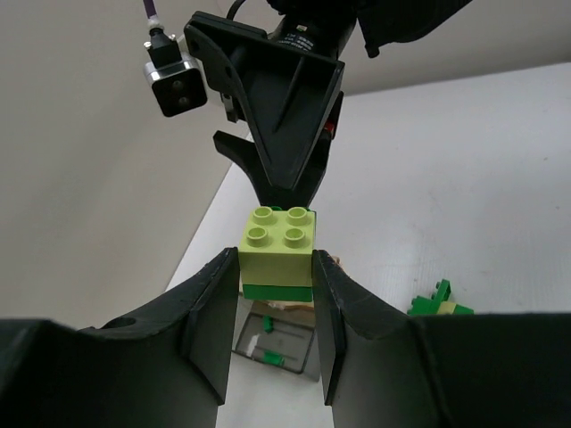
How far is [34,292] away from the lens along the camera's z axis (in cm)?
48.9

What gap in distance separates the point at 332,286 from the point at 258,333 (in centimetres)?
47.2

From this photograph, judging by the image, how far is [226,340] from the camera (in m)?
0.113

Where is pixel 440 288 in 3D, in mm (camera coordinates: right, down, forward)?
(190, 87, 434)

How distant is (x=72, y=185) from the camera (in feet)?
1.734

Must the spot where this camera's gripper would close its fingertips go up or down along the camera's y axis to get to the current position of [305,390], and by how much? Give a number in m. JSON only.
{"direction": "down", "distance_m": 0.211}

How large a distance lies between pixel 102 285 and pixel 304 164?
1.703 ft

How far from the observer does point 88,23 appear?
0.538 metres

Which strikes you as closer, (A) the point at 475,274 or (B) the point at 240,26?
(B) the point at 240,26

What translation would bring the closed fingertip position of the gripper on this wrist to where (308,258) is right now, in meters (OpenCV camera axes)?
(0.014, 0.000, -0.008)

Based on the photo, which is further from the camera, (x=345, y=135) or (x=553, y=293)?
(x=345, y=135)

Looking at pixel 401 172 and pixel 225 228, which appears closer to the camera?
pixel 401 172

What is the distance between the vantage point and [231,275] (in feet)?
0.406

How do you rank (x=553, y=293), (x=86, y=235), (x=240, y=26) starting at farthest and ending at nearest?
(x=86, y=235) > (x=553, y=293) > (x=240, y=26)

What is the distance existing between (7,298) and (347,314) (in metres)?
0.552

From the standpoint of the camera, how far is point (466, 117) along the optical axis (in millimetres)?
621

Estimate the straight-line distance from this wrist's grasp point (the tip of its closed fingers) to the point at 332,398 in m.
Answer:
0.072

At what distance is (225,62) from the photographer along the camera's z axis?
0.670ft

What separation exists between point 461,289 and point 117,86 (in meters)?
0.619

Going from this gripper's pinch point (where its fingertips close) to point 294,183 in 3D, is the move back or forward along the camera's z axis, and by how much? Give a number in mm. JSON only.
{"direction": "forward", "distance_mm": 35}

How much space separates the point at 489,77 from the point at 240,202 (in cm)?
54.5

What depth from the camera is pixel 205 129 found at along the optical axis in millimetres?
765

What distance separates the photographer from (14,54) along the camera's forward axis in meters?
0.460

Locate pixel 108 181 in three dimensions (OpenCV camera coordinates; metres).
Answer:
(-0.299, -0.063, 0.578)

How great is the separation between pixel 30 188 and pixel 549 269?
68.8cm

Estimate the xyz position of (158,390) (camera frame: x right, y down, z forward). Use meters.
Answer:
(-0.023, 0.030, 0.060)

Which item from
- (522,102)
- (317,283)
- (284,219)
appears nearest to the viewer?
(317,283)
